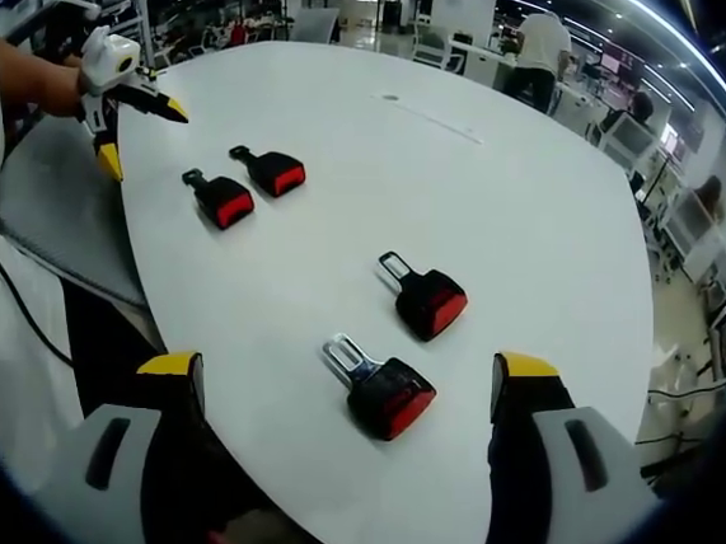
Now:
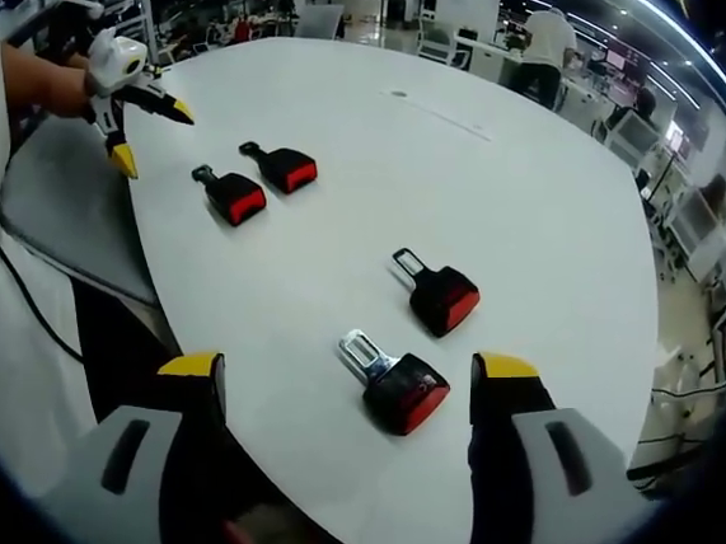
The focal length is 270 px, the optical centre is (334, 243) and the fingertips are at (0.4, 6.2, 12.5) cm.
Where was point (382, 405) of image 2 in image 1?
[366, 410]
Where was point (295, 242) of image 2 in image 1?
[282, 245]
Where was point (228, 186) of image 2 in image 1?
[217, 189]
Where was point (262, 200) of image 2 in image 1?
[250, 203]
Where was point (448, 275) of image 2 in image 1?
[434, 278]
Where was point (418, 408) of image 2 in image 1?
[403, 413]
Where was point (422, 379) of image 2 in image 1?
[407, 383]
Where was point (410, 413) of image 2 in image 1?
[394, 418]
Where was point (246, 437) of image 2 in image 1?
[232, 442]
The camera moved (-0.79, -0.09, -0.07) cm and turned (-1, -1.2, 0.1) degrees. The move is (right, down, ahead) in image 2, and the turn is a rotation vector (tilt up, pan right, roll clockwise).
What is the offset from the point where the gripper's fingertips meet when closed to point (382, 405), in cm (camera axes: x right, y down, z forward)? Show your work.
Same point in image 1: (366, 410)
Lens distortion: too large to triangulate
Depth ≈ 16.3 cm
Right of the camera ≈ 3.3 cm
Down from the camera ≈ 11.4 cm
From the fingertips = (right, down, depth) - fingertips = (3.3, 11.4, 16.3) - (0.4, 6.2, 12.5) = (2.9, 5.2, 3.8) cm
Would closing now pinch that exact spot? no
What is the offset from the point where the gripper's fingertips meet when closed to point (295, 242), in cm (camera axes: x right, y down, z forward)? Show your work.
Same point in image 1: (282, 245)
Lens distortion: small
Corrected for the turn = (282, 245) rotated by (1, 1.2, -0.1) degrees = (288, 240)
Parallax in x = 288 - 295 = -7 px, too small to triangulate
Depth ≈ 28.7 cm
Right of the camera = (x - centre x) × depth / focal length = (295 - 334) × 28.7 / 270 = -4.1 cm
Down from the camera = (y - centre y) × depth / focal length = (242 - 243) × 28.7 / 270 = -0.1 cm
From the fingertips = (right, down, depth) - fingertips = (-4.1, -0.1, 28.7) - (0.4, 6.2, 12.5) = (-4.5, -6.3, 16.2) cm
Would closing now pinch that exact spot? no
